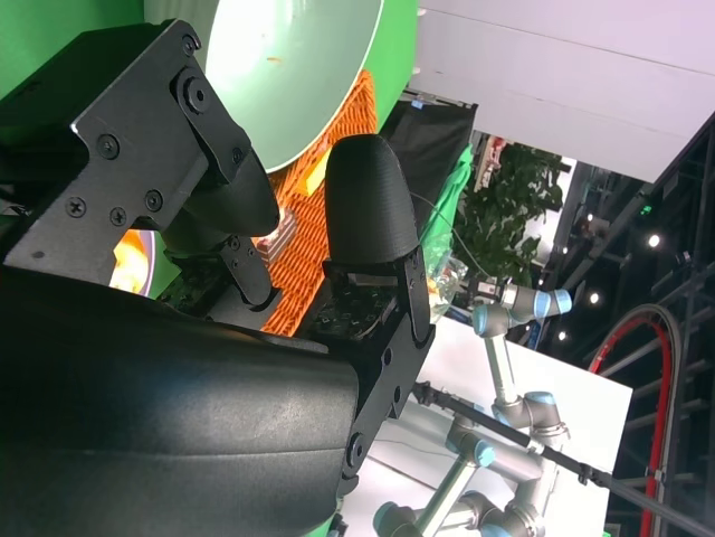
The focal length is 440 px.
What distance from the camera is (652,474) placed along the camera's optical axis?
9.511 ft

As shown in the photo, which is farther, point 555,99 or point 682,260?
point 682,260

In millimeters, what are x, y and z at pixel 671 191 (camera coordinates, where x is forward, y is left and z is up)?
(4616, -3314, 813)

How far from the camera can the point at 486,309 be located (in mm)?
1511

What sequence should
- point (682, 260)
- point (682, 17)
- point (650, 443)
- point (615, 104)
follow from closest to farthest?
1. point (682, 17)
2. point (615, 104)
3. point (650, 443)
4. point (682, 260)

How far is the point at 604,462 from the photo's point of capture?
5.645ft

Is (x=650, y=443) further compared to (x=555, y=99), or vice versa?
(x=650, y=443)

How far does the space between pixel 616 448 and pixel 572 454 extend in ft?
0.59

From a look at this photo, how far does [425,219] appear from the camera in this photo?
112.3 cm

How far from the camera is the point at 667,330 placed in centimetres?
374.1

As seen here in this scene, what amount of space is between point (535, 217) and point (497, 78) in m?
2.14

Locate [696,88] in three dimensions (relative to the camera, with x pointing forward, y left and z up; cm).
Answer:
(211.6, -164.0, 88.0)

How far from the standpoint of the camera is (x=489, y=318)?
156.4cm

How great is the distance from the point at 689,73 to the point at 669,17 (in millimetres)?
309

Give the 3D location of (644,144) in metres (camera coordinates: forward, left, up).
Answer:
(2.452, -1.600, 0.700)

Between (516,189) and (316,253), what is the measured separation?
4.02 m

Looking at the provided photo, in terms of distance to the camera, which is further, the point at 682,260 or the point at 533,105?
the point at 682,260

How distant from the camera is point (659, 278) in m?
4.44

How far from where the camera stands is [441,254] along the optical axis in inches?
47.56

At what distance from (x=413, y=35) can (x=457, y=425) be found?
1220 millimetres

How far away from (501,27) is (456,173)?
4.826 feet

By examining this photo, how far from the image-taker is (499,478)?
5.371ft

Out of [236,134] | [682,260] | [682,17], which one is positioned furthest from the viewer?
[682,260]
